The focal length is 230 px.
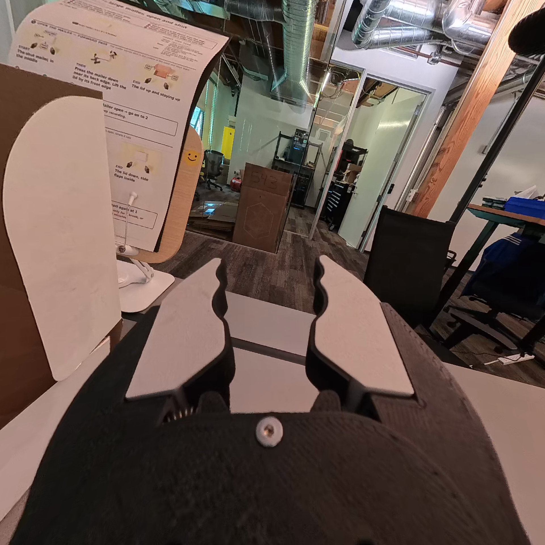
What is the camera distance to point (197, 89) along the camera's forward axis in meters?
0.36

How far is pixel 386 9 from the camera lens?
2.12 meters

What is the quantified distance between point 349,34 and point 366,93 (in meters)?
1.93

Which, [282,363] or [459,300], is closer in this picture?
[282,363]

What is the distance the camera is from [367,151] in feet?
15.88

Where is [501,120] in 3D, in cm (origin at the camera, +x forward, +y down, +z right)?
(359.0, -238.6, 360.3)

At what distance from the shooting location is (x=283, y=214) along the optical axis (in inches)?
108.30

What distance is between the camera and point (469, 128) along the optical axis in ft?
7.08

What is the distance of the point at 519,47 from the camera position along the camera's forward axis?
1.21 metres

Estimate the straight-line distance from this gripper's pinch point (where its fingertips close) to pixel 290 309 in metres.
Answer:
0.46

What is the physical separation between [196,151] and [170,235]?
0.14 m

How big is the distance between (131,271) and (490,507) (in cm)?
62.2

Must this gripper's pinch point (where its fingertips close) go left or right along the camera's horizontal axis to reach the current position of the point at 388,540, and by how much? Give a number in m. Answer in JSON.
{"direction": "right", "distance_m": 0.020}

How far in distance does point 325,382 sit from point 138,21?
0.62 meters

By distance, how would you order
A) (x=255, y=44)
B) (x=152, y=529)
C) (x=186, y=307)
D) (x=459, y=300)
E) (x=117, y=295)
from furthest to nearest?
(x=255, y=44) > (x=459, y=300) > (x=117, y=295) > (x=186, y=307) > (x=152, y=529)

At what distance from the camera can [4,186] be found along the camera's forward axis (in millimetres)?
123

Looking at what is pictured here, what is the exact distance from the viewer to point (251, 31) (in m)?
3.93

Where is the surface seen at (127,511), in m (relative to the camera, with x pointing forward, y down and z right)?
(0.040, 0.042, -0.025)

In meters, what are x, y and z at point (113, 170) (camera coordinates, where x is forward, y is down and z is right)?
(0.365, -0.163, -0.254)

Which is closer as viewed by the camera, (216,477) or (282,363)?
(216,477)

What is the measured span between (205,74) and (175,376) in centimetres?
47.3

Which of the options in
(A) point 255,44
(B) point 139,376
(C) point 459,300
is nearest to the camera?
(B) point 139,376

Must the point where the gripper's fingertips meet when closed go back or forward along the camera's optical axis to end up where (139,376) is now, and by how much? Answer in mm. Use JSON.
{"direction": "back", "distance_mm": 79}

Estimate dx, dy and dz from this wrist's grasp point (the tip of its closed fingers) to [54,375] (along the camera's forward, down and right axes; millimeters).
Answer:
(43, 93, -179)

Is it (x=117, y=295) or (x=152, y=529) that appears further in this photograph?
(x=117, y=295)

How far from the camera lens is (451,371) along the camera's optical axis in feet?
1.88

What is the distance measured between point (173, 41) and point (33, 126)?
1.302 ft
